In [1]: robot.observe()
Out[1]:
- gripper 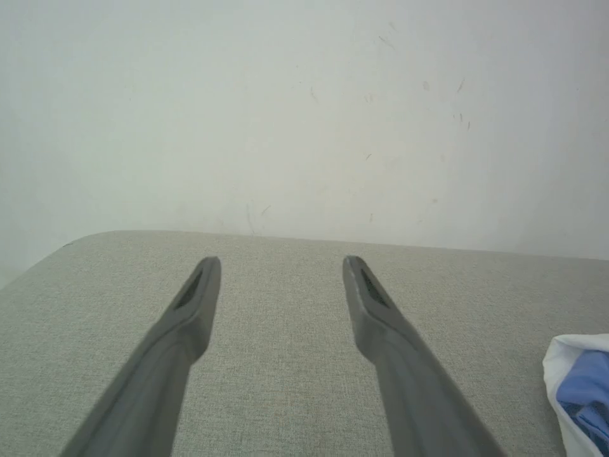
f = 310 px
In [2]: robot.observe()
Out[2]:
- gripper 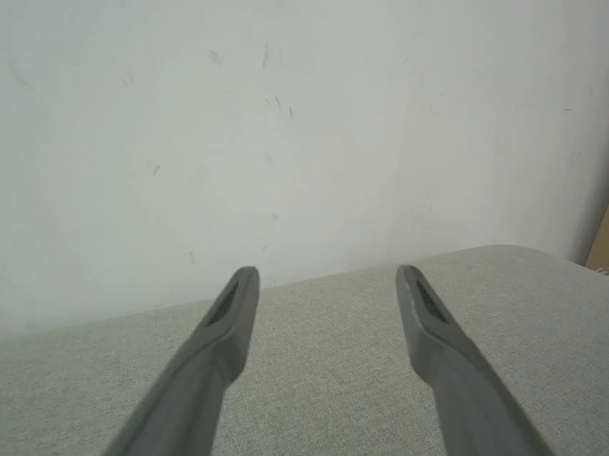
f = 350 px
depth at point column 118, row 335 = 13.6 inches.
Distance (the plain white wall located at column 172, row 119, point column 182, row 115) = 0.5 inches.
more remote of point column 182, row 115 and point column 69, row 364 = Point column 182, row 115.
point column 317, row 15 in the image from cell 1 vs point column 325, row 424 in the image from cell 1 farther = Point column 317, row 15 in the image from cell 1.
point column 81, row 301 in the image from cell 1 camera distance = 13.4 inches.
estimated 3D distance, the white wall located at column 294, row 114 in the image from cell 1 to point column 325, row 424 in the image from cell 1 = 19.8 inches.
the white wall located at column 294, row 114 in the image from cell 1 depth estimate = 22.9 inches.
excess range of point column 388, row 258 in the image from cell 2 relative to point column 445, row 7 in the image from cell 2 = 5.8 inches.
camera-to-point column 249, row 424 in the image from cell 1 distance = 9.1 inches.
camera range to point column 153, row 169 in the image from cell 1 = 24.8 inches.
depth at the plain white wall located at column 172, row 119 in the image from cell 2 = 17.5 inches.
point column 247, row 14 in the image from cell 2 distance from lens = 16.8 inches.
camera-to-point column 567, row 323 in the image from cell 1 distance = 13.7 inches.
